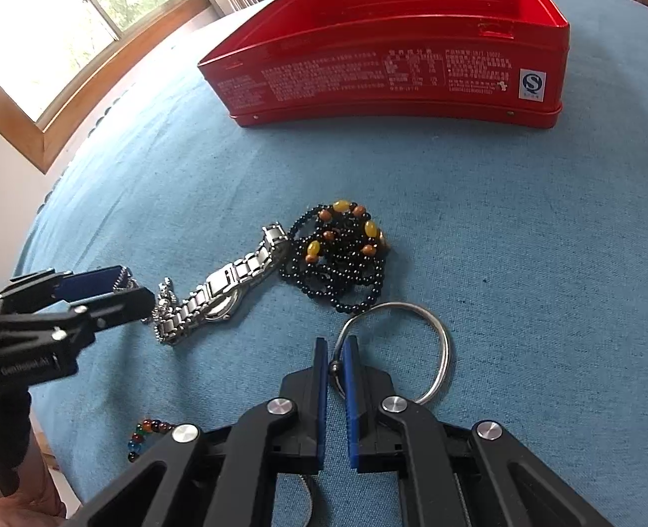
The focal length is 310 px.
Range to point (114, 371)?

Approximately 174mm.

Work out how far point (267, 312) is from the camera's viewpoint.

Approximately 148mm.

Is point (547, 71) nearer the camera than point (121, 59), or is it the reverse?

Point (547, 71).

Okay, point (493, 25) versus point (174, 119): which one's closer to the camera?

Point (493, 25).

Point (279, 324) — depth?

Approximately 143mm.

